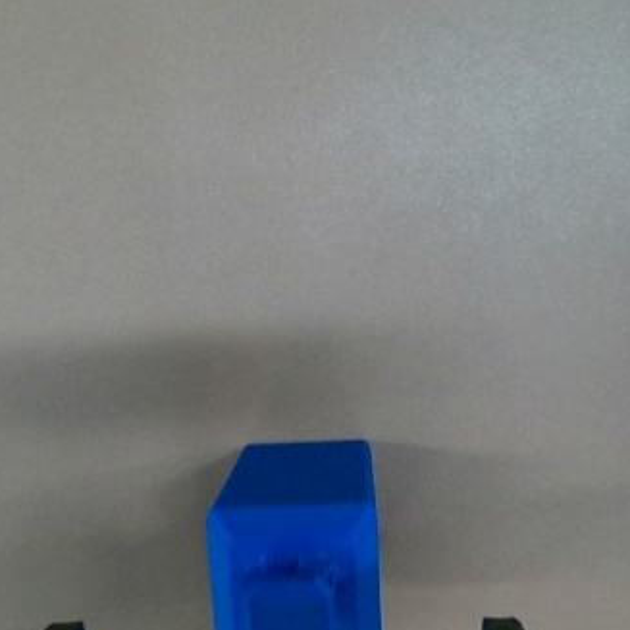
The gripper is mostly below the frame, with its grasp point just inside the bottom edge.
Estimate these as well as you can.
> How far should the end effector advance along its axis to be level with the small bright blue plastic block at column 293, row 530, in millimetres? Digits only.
39
